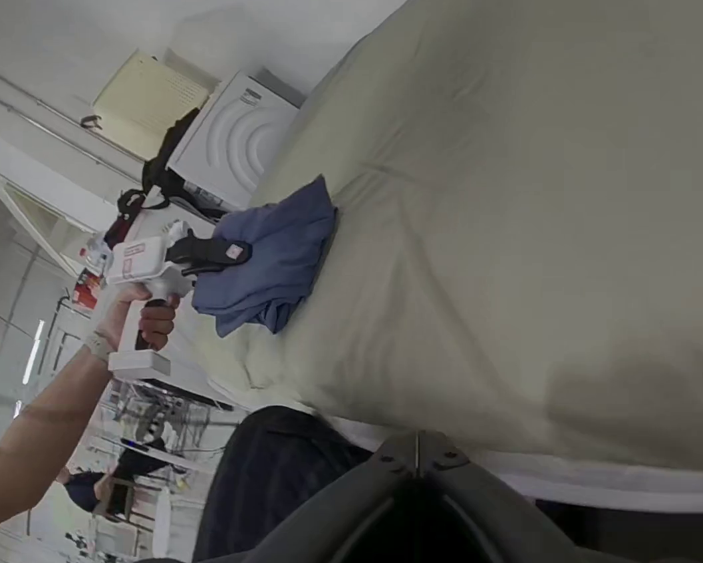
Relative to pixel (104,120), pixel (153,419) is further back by 210.5 cm.
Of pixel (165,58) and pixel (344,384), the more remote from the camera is pixel (165,58).
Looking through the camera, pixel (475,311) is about 21.5 cm away.
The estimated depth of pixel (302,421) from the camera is 39.6 cm.
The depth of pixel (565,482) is 17.1 cm.
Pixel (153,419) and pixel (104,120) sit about 312.6 cm from each other.
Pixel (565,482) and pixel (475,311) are 11.6 cm apart.
